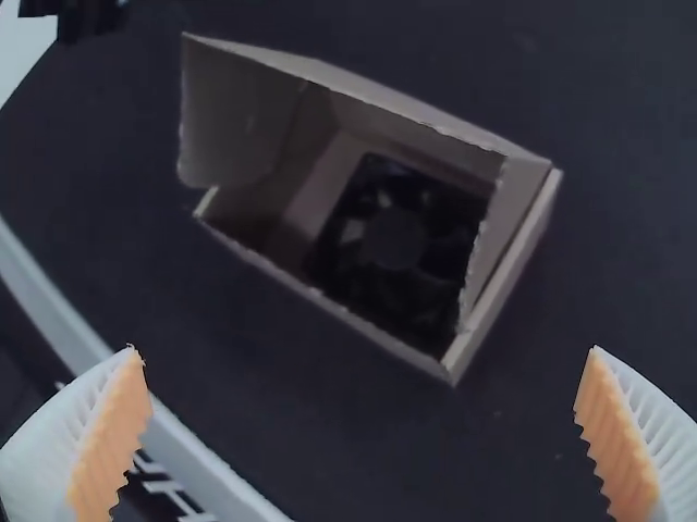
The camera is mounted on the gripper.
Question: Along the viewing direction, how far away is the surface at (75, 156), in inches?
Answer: 19.8 in

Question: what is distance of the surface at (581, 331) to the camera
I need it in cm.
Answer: 37.1 cm

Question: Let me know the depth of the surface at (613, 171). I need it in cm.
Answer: 39.9 cm

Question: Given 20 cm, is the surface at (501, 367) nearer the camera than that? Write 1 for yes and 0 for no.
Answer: 0

